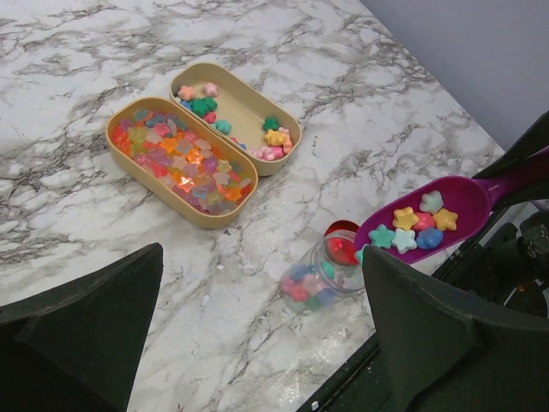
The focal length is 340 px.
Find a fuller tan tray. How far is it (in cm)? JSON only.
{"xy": [197, 218], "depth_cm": 39.3}
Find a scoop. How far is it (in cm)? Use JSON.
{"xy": [472, 197], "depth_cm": 29.1}
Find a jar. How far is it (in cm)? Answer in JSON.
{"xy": [327, 276], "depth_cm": 32.1}
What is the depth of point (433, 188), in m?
0.30
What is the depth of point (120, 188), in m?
0.41
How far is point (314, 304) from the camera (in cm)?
38.4
